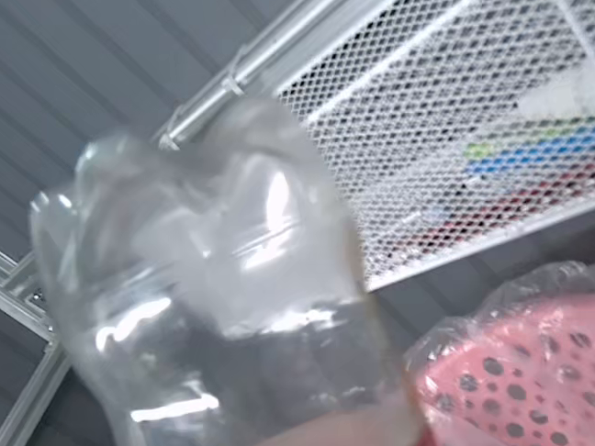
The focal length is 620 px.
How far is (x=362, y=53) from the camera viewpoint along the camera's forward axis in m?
0.384

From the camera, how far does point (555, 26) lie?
0.236 meters

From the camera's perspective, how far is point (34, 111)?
0.569 m

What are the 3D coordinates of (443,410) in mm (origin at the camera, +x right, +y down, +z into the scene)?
(102, 125, 419)

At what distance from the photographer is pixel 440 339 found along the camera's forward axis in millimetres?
419

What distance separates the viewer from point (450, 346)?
412 mm

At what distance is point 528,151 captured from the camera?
0.305 metres

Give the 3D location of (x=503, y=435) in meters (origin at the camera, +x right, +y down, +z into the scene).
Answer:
(0.145, 0.142, 0.418)

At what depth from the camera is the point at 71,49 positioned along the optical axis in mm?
499

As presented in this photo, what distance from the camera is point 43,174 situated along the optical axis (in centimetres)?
63.2

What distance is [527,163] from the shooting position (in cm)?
30.2
